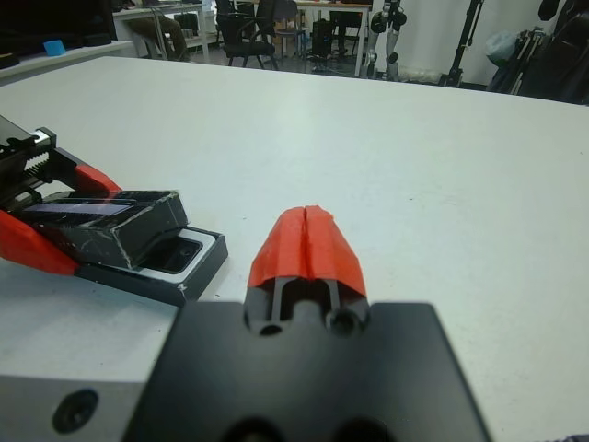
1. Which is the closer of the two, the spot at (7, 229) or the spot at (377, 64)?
the spot at (7, 229)
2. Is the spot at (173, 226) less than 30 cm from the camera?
yes
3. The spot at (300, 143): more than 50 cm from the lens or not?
no
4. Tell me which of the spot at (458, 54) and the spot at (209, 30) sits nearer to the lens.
the spot at (458, 54)
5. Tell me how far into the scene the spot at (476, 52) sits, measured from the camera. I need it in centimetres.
238 cm
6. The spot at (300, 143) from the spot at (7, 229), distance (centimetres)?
27 cm
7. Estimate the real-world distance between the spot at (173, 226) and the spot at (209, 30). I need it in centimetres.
364 cm
